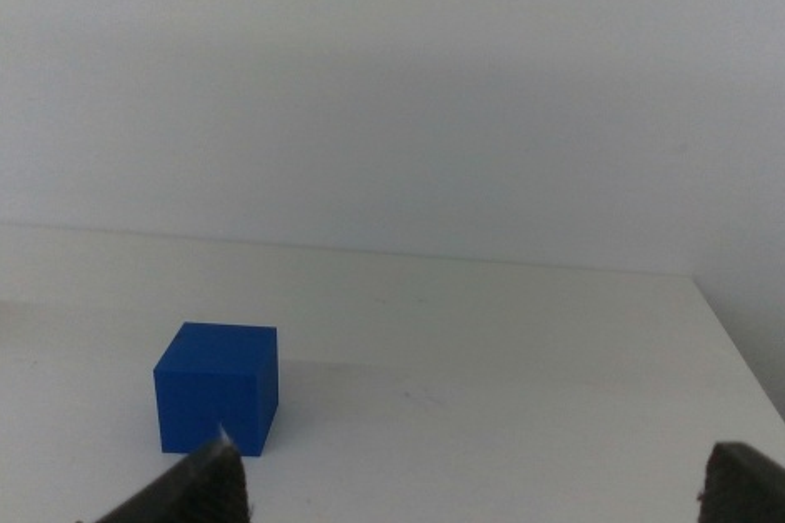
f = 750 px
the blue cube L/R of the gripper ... left
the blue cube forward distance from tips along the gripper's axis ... 24 cm
